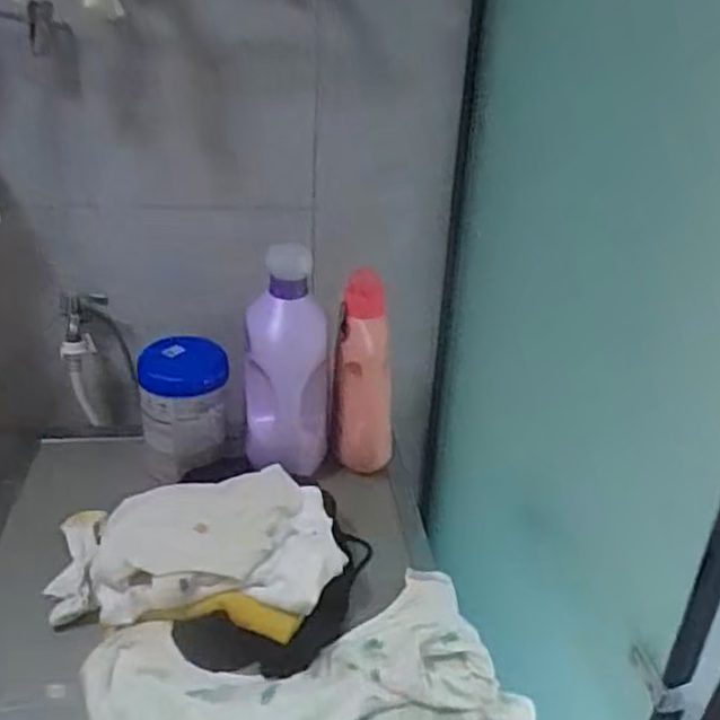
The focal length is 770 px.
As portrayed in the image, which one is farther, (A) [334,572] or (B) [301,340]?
(B) [301,340]

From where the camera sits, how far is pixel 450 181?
4.081 feet

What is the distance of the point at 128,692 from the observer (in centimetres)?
79.2

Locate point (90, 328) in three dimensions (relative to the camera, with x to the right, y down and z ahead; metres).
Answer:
(-0.430, -0.050, 1.232)

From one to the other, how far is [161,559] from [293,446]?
12.87 inches

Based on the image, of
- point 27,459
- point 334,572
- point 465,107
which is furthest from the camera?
point 27,459

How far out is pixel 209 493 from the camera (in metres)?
1.002

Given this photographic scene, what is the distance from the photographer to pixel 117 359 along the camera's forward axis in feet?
4.167

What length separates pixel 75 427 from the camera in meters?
1.231

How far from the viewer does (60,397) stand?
1216 mm

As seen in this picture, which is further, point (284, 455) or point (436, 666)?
point (284, 455)

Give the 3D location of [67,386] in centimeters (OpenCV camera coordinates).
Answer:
(-46.4, 4.2, 122.4)

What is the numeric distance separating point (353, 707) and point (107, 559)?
0.333 m

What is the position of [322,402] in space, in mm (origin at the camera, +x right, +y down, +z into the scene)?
(-55, 62, 1125)

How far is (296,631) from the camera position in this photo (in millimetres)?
849

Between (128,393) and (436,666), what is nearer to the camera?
(436,666)

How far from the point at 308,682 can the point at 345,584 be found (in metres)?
0.138

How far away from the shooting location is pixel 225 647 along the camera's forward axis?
84.1cm

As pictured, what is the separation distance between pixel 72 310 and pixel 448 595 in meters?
0.717

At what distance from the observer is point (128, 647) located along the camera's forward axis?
847 millimetres

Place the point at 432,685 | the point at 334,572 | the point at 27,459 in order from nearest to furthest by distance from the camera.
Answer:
the point at 432,685 → the point at 334,572 → the point at 27,459

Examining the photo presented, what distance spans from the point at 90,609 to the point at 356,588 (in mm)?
330

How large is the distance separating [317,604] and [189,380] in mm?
394
